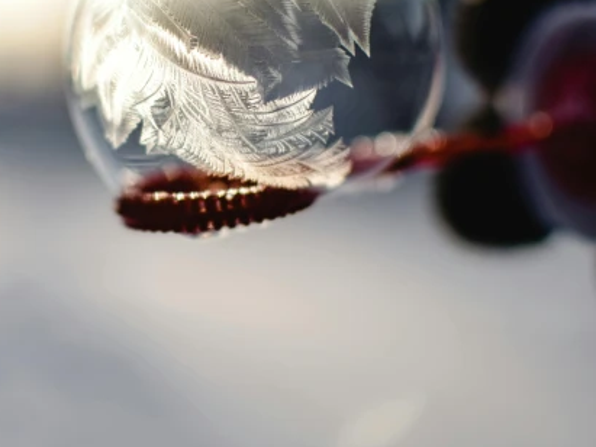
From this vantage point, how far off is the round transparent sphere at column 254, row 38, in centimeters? About 15.4 cm.
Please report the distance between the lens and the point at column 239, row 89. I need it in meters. Close to 0.156 m.
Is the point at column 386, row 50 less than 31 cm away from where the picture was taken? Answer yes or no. Yes.
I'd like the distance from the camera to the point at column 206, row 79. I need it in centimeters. It's about 15.5 cm away.
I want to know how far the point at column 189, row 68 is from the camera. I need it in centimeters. It's 15.4 cm away.
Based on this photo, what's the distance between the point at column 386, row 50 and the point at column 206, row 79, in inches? 1.0 in or so.
